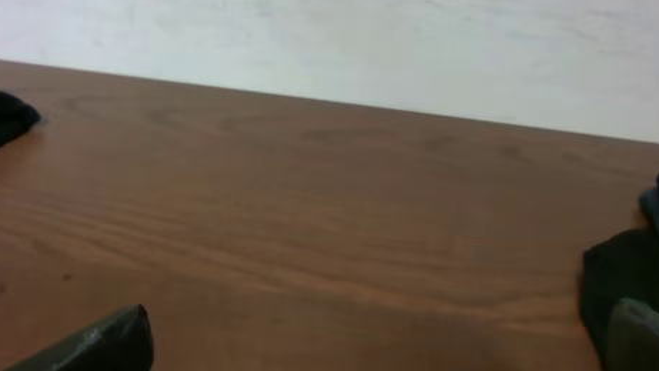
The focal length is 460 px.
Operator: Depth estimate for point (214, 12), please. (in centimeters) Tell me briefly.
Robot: The distance from the camera to point (214, 12) is 58.7 cm.
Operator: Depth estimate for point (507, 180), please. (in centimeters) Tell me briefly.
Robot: The distance from the camera to point (507, 180) is 46.7 cm.
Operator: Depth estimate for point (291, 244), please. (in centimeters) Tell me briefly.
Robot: The distance from the camera to point (291, 244) is 37.4 cm.
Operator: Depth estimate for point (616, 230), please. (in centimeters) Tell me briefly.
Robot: The distance from the camera to point (616, 230) is 39.8 cm.
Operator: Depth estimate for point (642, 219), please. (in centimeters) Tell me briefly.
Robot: The distance from the camera to point (642, 219) is 41.4 cm.
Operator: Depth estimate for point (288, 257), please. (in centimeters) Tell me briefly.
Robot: The distance from the camera to point (288, 257) is 36.1 cm.
